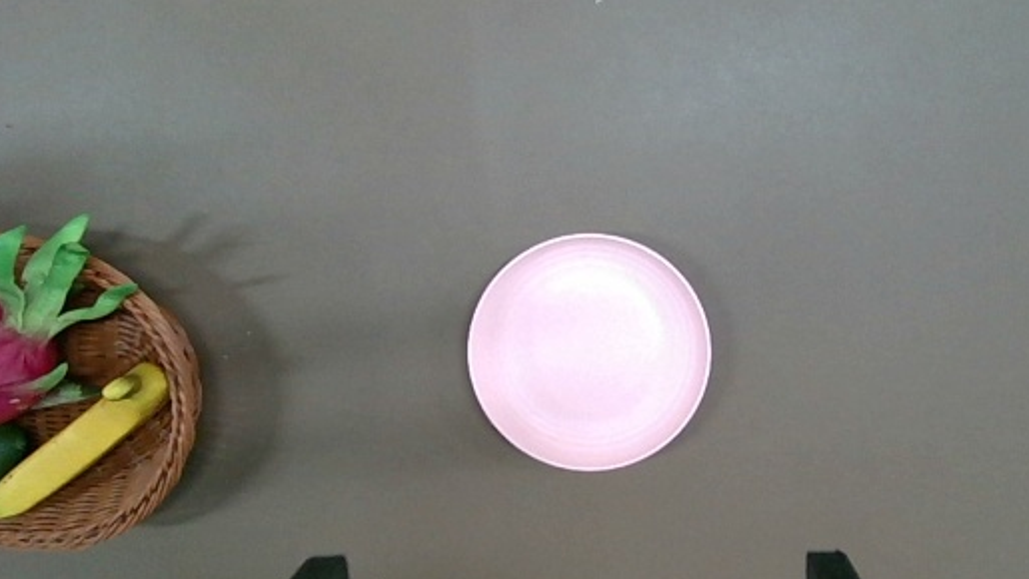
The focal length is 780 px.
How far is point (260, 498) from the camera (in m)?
0.67
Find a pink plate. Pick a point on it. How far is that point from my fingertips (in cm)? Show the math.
Where the fingertips would meet: pixel (578, 567), depth ≈ 16.4 cm
Pink plate: pixel (588, 354), depth ≈ 64.5 cm
Forward = object depth − fingertip depth = 64.5 − 16.4 = 48.1 cm
Right of the fingertips ≈ -2.3 cm
Down from the fingertips ≈ -0.3 cm
Total distance = √(forward² + right² + down²) = √(48.1² + (-2.3)² + (-0.3)²) = 48.2 cm
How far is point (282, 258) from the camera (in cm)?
63.8
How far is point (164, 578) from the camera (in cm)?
67.2
